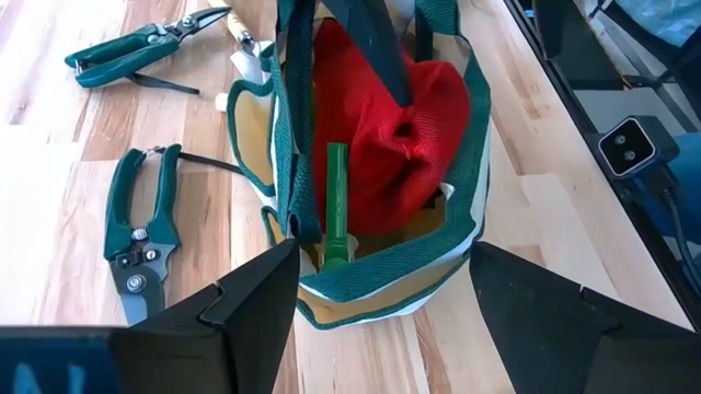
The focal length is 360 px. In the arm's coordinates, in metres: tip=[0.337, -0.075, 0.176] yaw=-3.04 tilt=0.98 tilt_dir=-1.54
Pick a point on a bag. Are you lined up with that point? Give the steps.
Bag: at (383, 285)
Spot straight below the gripper: (368, 306)
Gap right in the picture ≈ 0.006 m
Gap up in the picture ≈ 0.007 m
Picture right, in the arm's axes = (cos(yaw), sin(yaw)) = (cos(-3.04), sin(-3.04)) = (-0.995, -0.101)
Picture up, in the arm's axes = (-sin(yaw), cos(yaw)) = (0.101, -0.995)
Move = gap right * picture right + gap up * picture up = 0.006 * (-0.995, -0.101) + 0.007 * (0.101, -0.995) = (-0.005, -0.008) m
Goal = tip + move = (0.337, -0.075) + (-0.005, -0.008) = (0.332, -0.083) m
Length of the move = sqrt((-0.005)^2 + (-0.008)^2) = 0.009 m
Lined up (within 0.02 m)? 0.009 < 0.02, so yes
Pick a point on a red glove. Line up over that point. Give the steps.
Red glove: at (402, 140)
Spot straight below the gripper: (368, 306)
Gap right in the picture ≈ 0.014 m
Gap up in the picture ≈ 0.067 m
Picture right, in the arm's axes = (cos(yaw), sin(yaw)) = (cos(-3.04), sin(-3.04)) = (-0.995, -0.101)
Picture up, in the arm's axes = (-sin(yaw), cos(yaw)) = (0.101, -0.995)
Move = gap right * picture right + gap up * picture up = 0.014 * (-0.995, -0.101) + 0.067 * (0.101, -0.995) = (-0.007, -0.068) m
Goal = tip + move = (0.337, -0.075) + (-0.007, -0.068) = (0.330, -0.143) m
Length of the move = sqrt((-0.007)^2 + (-0.068)^2) = 0.068 m
Lined up to begin with (within 0.02 m)? 0.068 >= 0.02, so no
